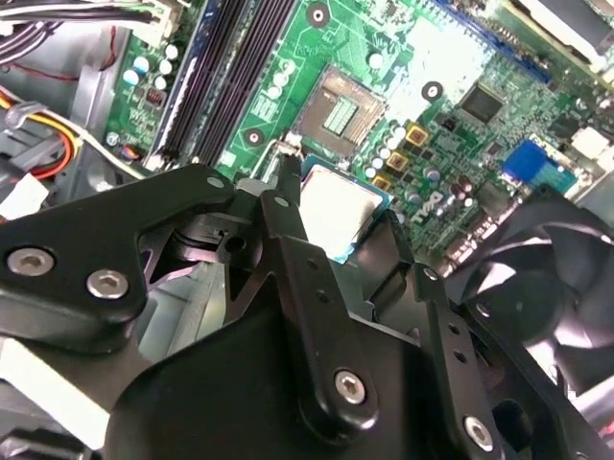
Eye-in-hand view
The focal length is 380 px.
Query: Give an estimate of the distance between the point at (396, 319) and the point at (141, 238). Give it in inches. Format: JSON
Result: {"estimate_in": 2.9}
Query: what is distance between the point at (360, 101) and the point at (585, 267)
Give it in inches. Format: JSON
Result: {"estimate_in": 5.4}
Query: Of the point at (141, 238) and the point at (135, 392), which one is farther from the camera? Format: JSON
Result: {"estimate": "point at (141, 238)"}
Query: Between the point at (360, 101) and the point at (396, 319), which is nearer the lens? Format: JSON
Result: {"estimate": "point at (396, 319)"}
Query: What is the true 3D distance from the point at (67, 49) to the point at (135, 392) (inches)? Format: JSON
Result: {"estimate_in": 9.1}
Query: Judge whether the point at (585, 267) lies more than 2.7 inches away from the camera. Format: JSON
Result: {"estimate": true}
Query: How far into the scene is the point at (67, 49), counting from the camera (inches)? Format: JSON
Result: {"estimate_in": 8.4}
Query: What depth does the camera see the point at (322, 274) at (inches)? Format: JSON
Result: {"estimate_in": 3.4}
